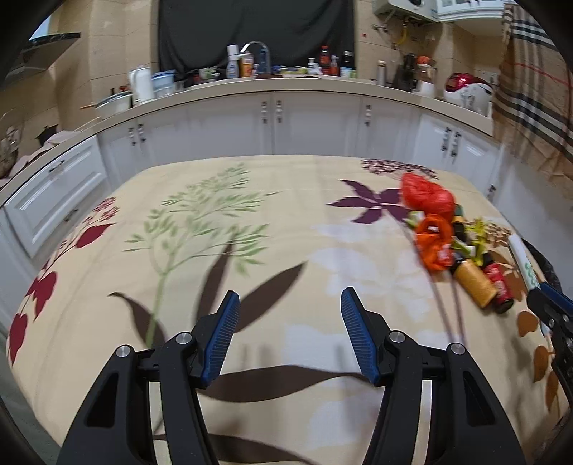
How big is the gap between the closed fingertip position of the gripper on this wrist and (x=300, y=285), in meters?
0.05

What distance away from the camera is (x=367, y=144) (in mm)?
1061

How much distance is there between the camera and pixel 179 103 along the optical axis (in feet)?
2.84

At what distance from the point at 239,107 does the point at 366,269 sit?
3.447 feet

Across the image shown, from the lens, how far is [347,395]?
4.42 inches

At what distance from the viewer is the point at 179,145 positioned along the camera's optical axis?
1026 mm

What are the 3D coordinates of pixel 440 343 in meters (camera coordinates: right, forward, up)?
(0.121, 0.131, -0.083)

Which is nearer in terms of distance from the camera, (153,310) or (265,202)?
(153,310)

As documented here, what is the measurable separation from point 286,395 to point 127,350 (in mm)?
98

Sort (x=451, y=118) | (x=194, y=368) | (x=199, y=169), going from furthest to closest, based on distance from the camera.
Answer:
(x=451, y=118) > (x=199, y=169) > (x=194, y=368)

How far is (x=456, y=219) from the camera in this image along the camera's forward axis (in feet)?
0.73

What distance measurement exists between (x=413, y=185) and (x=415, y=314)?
190mm

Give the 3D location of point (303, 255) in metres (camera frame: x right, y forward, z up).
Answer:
(0.013, 0.211, -0.014)

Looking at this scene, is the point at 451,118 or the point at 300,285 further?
the point at 451,118

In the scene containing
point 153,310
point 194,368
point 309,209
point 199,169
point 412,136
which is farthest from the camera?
point 412,136

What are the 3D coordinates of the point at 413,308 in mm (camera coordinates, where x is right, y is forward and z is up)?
(106, 160, -58)

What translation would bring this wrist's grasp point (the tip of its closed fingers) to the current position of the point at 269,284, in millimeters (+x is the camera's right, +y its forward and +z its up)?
(-17, 54, -3)

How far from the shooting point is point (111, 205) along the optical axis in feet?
1.02

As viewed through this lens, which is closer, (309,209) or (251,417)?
(251,417)

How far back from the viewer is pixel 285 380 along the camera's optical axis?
0.400 ft

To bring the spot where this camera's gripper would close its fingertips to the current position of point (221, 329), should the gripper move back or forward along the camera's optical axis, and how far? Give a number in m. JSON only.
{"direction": "back", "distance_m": 0.044}

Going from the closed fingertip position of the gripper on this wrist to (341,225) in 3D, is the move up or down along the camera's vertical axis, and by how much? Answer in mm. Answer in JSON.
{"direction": "up", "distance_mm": 52}

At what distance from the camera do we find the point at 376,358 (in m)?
0.07

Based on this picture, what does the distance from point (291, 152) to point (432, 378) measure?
1.16 metres

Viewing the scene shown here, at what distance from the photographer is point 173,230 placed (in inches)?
9.57

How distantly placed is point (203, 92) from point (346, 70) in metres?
1.07

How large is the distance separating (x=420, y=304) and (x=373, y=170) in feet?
0.92
